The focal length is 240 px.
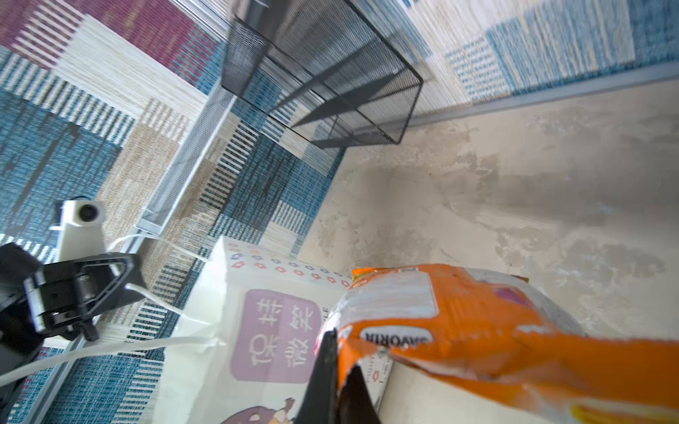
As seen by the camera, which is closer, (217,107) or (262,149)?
(217,107)

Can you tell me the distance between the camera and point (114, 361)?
625 mm

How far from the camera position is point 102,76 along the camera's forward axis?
1.764 feet

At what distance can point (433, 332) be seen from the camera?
68mm

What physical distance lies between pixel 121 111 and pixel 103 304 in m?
0.485

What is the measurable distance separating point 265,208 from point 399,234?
46.2 centimetres

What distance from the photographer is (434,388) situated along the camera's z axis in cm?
28.9

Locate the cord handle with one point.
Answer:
(166, 305)

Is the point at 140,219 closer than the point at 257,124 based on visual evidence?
Yes

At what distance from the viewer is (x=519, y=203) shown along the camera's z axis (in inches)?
11.91

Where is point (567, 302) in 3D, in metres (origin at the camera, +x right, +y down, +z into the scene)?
(0.228, 0.086, 0.234)

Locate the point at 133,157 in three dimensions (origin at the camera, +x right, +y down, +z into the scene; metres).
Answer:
(-0.495, -0.118, 0.584)

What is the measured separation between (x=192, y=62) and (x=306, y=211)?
494 millimetres

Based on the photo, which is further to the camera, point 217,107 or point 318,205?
point 318,205

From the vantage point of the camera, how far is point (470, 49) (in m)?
0.370

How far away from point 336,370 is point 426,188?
1.345 feet

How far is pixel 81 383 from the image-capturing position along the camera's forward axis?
0.599m

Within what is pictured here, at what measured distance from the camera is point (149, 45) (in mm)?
569
